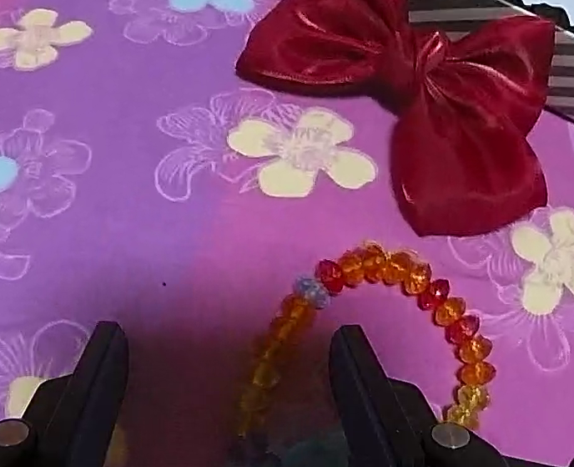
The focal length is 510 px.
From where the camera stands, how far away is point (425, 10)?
16.5 cm

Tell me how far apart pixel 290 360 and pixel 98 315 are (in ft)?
0.171

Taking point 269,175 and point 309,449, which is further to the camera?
point 269,175

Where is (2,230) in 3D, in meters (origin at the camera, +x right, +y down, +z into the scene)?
(-0.084, 0.000, 0.136)

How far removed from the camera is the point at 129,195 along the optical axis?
0.147 metres

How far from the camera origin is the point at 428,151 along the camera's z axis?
0.495 ft

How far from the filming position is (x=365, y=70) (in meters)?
0.162

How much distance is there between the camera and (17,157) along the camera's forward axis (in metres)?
0.149

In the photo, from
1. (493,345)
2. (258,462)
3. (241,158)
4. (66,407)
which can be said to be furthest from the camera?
(241,158)

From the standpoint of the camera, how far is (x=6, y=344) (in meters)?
0.121

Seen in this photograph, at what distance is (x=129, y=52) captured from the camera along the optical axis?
175mm

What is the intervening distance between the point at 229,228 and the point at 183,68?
6.7cm

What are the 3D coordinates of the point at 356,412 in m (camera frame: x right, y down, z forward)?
(0.014, 0.035, 0.097)

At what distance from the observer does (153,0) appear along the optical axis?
191mm

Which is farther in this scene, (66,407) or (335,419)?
(335,419)

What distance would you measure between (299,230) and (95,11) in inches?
4.97

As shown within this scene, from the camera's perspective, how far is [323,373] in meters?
0.129

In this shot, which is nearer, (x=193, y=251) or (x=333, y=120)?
(x=193, y=251)

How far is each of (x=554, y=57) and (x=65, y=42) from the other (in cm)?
18.4

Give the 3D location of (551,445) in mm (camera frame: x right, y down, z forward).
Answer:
(76, 60, 123)

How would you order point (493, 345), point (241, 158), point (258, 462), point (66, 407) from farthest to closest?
point (241, 158)
point (493, 345)
point (258, 462)
point (66, 407)

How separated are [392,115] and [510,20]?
0.054 meters

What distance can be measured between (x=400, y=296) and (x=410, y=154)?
4.3 cm
